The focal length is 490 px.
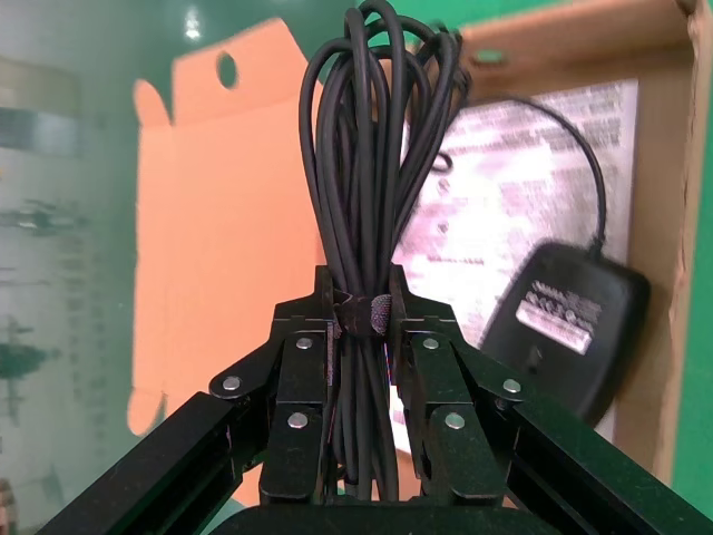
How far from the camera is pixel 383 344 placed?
0.516ft

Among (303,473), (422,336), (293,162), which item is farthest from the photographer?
(293,162)

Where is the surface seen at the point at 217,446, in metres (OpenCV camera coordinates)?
(-0.028, 0.036, 0.096)

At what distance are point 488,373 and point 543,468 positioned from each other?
0.080ft

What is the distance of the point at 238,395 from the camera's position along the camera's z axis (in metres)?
0.10

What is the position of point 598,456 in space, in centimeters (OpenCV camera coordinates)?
(4.5, 3.5, 9.1)

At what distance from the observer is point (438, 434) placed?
0.09m

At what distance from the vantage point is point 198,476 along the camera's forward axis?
9.1 cm

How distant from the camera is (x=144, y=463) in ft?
0.27

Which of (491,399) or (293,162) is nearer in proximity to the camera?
(491,399)

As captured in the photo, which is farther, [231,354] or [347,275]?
[231,354]

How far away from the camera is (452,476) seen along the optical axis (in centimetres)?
8.1

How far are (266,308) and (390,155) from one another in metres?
0.18

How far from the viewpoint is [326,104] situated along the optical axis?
14.6 cm

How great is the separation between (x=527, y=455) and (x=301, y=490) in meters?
0.05

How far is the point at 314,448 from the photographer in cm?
8.6

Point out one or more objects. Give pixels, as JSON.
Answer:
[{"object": "printed leaflet", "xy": [517, 180]}, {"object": "data cable", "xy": [367, 224]}]

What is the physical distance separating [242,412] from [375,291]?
0.214 feet
